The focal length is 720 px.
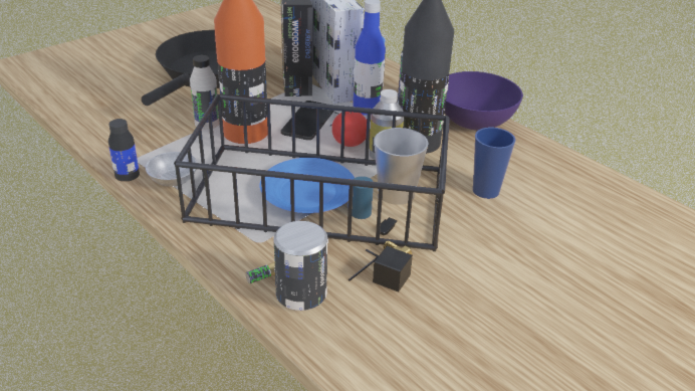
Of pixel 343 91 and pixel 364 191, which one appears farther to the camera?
pixel 343 91

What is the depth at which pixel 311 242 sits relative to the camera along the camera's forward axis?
3.175ft

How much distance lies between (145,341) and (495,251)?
101.5 cm

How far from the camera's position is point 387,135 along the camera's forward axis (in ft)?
4.017

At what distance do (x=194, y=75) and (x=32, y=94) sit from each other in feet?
1.323

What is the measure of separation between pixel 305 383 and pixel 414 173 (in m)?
0.414

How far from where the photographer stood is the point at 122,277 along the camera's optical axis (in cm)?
196.0

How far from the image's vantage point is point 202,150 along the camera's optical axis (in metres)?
1.220

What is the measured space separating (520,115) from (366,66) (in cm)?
149.5

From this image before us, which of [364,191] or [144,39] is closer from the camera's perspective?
[364,191]

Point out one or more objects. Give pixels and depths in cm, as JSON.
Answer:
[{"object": "can", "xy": [300, 265], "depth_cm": 96.2}, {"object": "bowl", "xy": [166, 170], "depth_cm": 128.2}, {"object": "cup", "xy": [399, 164], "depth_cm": 116.6}]

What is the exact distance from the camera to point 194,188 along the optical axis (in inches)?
47.18

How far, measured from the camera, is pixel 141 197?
48.23 inches

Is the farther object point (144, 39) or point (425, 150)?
point (144, 39)

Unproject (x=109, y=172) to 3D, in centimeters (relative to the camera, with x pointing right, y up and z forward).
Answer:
(-42.6, 4.1, 128.4)

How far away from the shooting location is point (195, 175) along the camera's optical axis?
1282mm

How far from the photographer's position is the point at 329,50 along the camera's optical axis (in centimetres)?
146.8

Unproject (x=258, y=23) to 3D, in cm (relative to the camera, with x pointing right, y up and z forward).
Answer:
(-15.6, 30.1, 125.5)
